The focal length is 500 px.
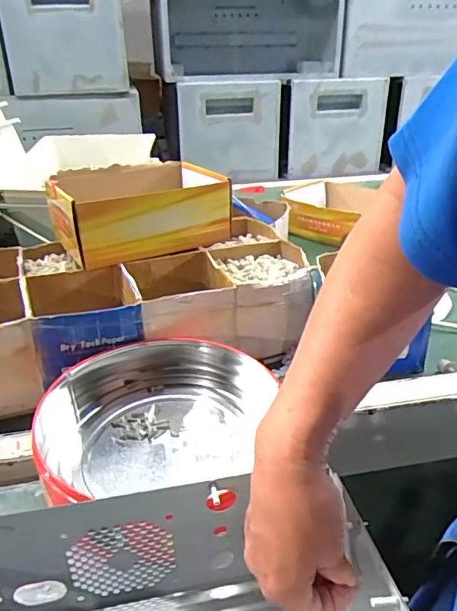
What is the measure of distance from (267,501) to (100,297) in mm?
481

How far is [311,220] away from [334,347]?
0.809 m

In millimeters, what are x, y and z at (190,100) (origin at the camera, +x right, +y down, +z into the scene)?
(-113, -603, 1482)

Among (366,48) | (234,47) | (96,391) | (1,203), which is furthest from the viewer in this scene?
(234,47)

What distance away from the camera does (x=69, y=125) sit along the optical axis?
1.466m

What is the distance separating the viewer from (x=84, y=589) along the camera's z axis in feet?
1.220

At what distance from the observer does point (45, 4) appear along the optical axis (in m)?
1.342

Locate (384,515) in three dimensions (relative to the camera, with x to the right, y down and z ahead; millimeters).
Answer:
(427, 576, 1373)

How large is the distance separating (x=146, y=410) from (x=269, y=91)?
1212mm

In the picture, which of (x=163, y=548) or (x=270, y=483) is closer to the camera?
(x=270, y=483)

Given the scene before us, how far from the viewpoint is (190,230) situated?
72.3 cm

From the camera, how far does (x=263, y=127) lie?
1549 mm

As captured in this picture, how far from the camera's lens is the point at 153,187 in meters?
0.827

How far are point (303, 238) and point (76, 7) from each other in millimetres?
877

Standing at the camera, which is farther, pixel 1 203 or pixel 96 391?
pixel 1 203

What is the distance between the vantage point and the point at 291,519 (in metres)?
0.273

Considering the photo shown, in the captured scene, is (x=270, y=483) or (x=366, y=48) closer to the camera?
(x=270, y=483)

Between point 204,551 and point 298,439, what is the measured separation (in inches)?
6.43

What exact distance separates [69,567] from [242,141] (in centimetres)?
139.7

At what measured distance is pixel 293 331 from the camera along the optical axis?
2.227 ft

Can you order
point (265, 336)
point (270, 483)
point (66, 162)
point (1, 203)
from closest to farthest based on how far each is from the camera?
point (270, 483)
point (265, 336)
point (1, 203)
point (66, 162)

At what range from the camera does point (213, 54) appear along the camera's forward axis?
1.706 metres

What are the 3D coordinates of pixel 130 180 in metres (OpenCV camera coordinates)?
(-0.157, -0.200, 0.807)
